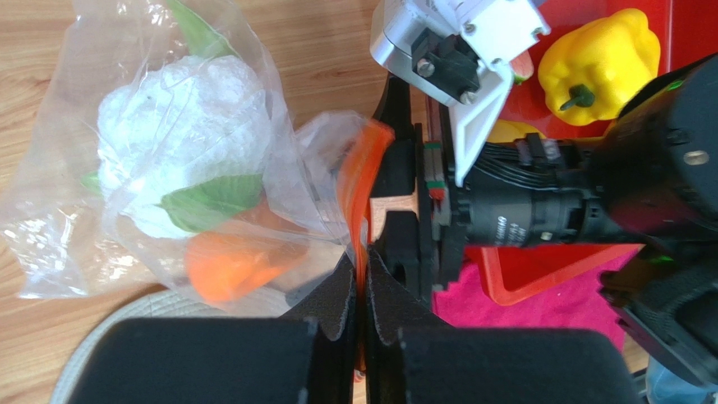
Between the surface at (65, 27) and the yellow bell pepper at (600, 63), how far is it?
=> 37.0 centimeters.
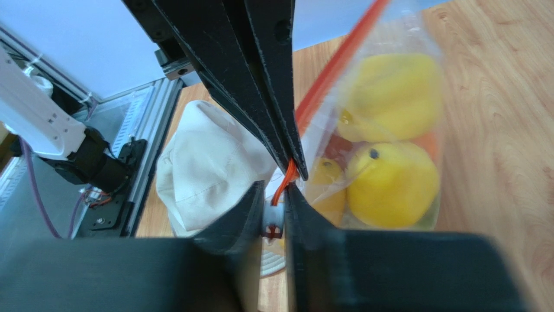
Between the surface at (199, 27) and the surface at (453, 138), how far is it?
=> 35.6 centimeters.
